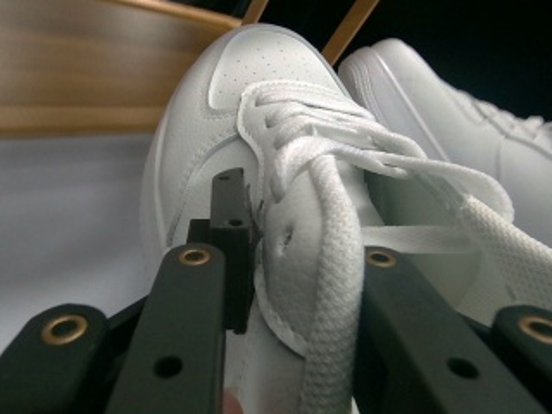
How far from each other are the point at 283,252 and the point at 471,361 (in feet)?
0.135

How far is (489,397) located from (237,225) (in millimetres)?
55

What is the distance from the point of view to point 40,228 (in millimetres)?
191

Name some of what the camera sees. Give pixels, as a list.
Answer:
- laces [333,214]

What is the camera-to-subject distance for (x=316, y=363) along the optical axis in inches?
2.81

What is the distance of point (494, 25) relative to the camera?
1.087 meters

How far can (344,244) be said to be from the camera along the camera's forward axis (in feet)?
0.252

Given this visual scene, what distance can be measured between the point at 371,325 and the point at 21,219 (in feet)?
0.642

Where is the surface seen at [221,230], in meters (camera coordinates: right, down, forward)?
(-0.012, 0.005, 0.083)

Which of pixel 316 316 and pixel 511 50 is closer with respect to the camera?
pixel 316 316

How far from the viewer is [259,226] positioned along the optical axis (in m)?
0.096

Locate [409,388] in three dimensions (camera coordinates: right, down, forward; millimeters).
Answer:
(19, 26, 55)

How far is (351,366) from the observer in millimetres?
71

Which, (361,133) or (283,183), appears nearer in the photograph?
(283,183)

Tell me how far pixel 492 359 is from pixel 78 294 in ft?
0.598

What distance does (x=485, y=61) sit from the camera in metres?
1.109

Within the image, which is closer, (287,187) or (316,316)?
(316,316)

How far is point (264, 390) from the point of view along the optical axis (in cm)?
8.0
